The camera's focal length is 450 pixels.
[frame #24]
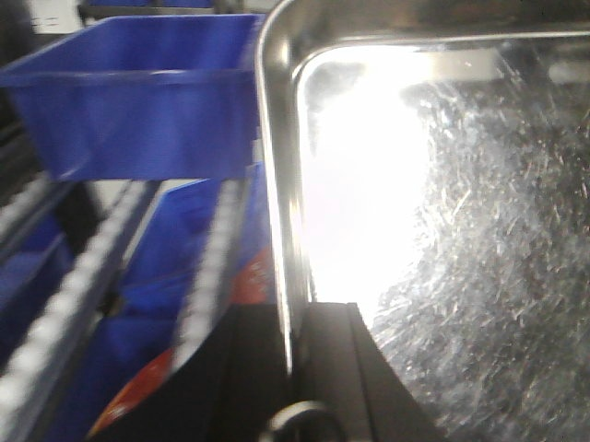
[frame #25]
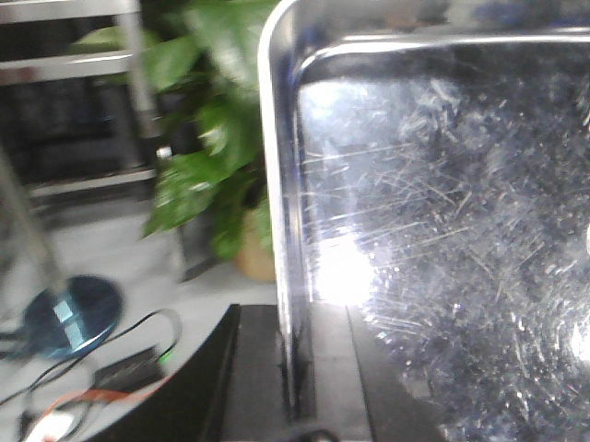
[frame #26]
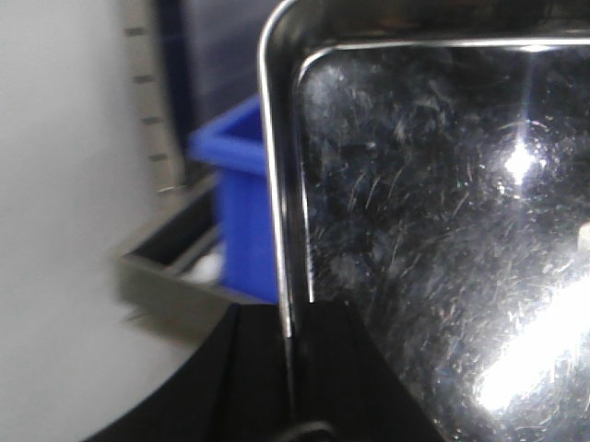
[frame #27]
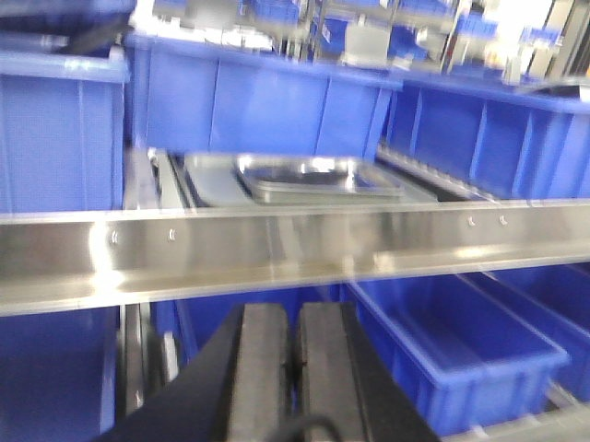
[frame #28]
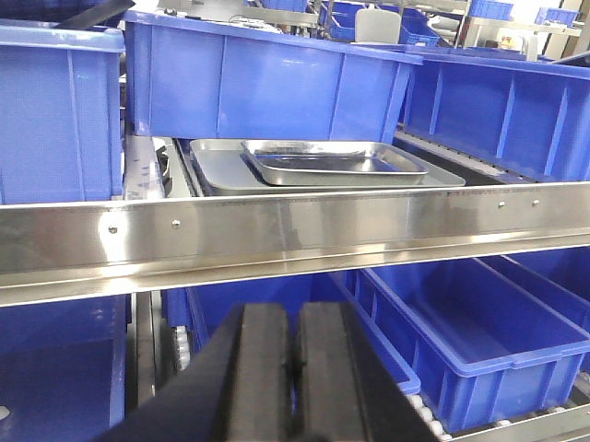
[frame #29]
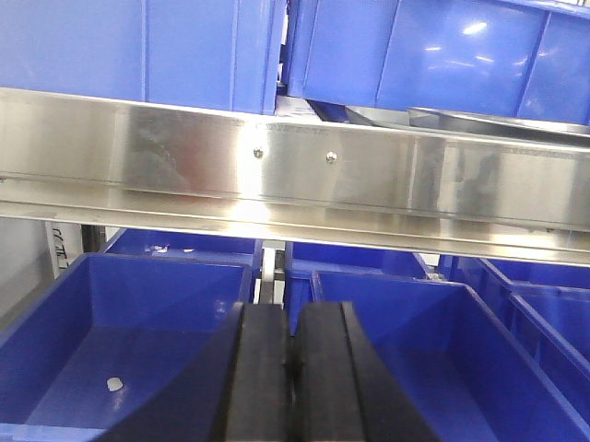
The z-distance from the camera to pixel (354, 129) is 348 mm.
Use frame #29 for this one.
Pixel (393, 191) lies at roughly 364 mm from the camera.
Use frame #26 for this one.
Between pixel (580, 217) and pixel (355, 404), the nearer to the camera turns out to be pixel (355, 404).
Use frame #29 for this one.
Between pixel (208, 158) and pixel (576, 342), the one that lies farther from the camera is pixel (576, 342).
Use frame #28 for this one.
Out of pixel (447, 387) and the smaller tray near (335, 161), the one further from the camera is pixel (447, 387).
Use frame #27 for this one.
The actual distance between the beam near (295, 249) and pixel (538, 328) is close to 785 mm.
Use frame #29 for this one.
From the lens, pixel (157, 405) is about 73 mm away.
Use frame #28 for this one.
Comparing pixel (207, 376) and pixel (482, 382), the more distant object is pixel (482, 382).
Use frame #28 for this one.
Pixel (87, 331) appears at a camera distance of 988 mm.
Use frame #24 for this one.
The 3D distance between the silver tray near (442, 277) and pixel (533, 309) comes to 38 mm.
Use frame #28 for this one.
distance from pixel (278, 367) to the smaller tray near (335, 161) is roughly 596 mm
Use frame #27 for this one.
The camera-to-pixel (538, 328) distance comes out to 1046 mm.
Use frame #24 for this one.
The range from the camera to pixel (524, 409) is 180 mm.
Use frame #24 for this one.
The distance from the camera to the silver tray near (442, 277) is 182 mm.
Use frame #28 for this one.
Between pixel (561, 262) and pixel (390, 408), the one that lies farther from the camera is pixel (561, 262).
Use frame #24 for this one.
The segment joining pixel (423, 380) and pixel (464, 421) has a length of 22 mm.
